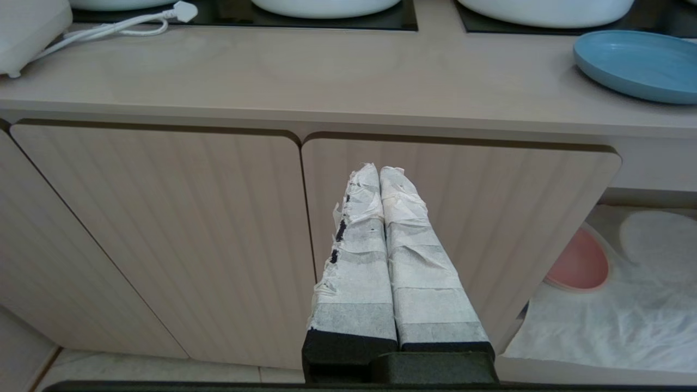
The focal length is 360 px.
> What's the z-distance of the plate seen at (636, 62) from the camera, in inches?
20.6in
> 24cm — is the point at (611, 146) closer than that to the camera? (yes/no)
no
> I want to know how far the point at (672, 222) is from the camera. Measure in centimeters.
86.0cm
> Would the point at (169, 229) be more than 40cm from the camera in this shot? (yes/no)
yes
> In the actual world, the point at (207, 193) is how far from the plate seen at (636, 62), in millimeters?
669mm
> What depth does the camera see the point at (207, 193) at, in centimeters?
53.5cm
